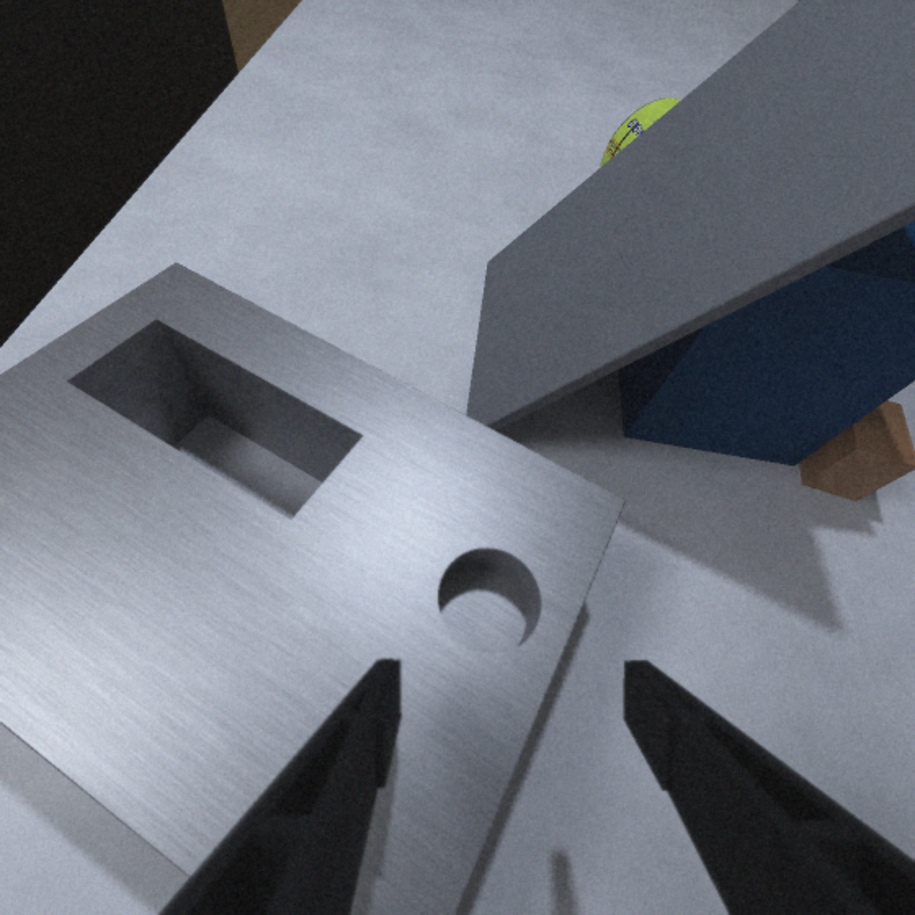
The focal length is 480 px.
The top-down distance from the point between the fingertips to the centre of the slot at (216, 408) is 132 mm.
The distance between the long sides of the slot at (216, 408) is 39 mm.
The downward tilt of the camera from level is 58°.
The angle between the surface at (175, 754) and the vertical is 90°.
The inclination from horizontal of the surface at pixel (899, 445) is 0°.
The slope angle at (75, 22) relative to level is 90°.
